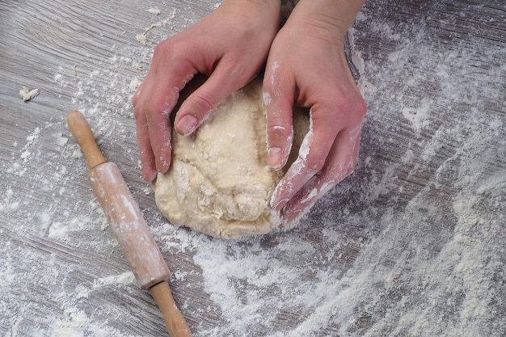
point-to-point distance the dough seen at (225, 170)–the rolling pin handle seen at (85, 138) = 14 cm.
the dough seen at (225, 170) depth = 57 cm.
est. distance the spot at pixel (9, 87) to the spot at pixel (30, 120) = 4 cm.
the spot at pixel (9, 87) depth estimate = 65 cm.
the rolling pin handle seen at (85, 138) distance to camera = 62 cm.
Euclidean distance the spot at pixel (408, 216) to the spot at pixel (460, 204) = 5 cm.
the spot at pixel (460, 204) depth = 62 cm.
